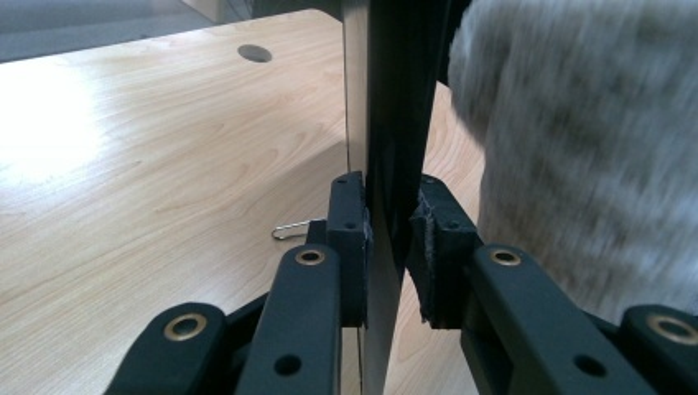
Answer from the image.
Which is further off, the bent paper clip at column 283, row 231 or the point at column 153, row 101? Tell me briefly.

The point at column 153, row 101.

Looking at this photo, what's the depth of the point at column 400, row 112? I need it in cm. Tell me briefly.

Its depth is about 7.7 cm.

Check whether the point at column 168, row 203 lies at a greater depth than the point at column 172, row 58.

no

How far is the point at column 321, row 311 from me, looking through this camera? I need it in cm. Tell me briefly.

The depth is 6.0 cm.

